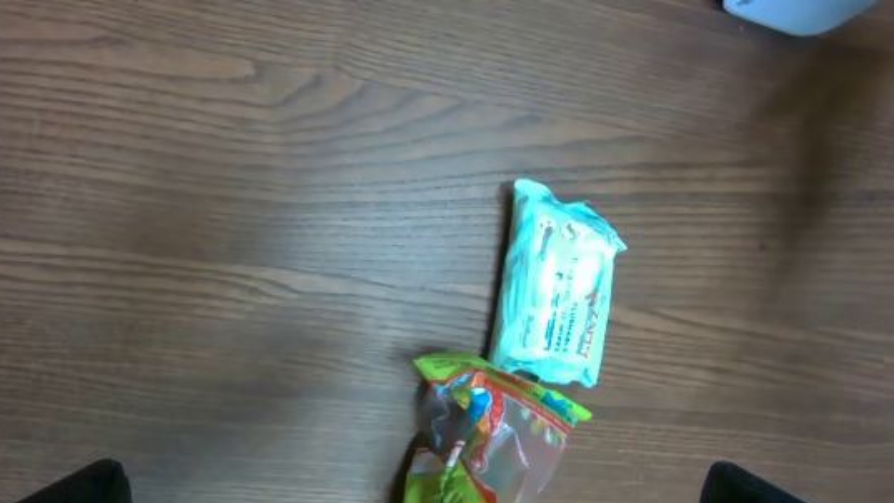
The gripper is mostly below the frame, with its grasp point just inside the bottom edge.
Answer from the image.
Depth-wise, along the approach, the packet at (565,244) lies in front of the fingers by 24.7 centimetres.
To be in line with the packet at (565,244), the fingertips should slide 9.9 centimetres right.
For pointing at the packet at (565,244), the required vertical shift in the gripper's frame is down.
